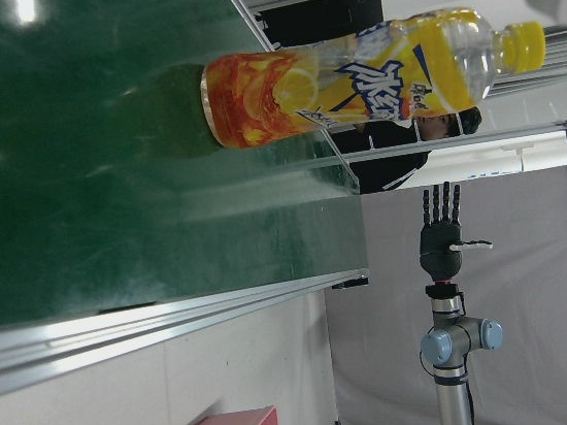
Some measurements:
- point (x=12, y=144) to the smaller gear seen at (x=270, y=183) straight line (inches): Not in frame.
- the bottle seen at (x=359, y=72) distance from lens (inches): 11.9
